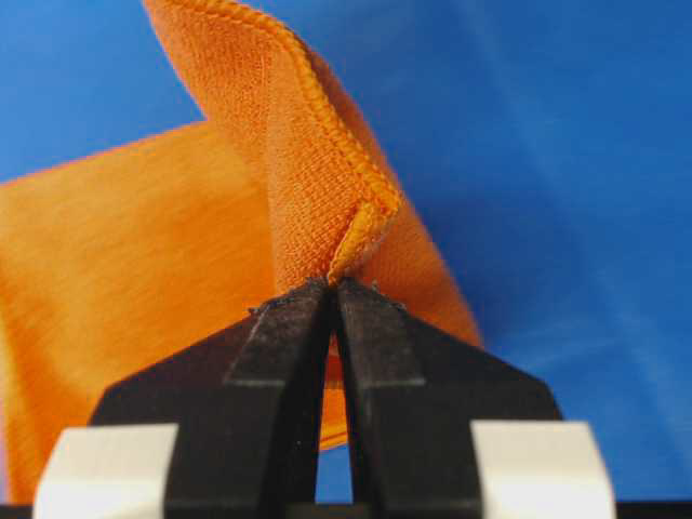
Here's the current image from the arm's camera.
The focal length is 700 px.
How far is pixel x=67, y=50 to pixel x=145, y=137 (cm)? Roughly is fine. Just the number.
7

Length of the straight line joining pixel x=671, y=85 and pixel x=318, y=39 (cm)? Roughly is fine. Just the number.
17

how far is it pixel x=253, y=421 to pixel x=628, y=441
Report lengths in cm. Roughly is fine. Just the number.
23

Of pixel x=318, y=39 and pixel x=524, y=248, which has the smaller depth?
pixel x=524, y=248

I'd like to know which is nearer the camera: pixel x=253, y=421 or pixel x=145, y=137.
pixel x=253, y=421

